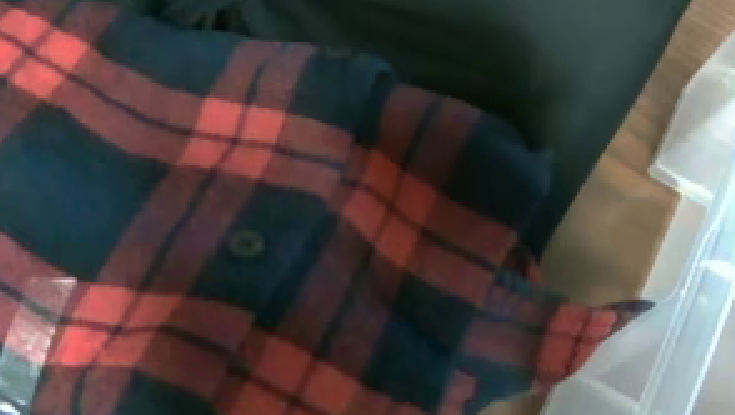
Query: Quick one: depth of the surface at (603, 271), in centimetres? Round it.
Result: roughly 35 centimetres
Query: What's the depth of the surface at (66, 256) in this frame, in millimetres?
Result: roughly 246 millimetres
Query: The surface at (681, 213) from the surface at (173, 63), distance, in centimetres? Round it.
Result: roughly 23 centimetres
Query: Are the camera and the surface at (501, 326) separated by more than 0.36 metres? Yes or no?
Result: no
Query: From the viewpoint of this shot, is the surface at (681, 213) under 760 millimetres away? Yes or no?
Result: yes
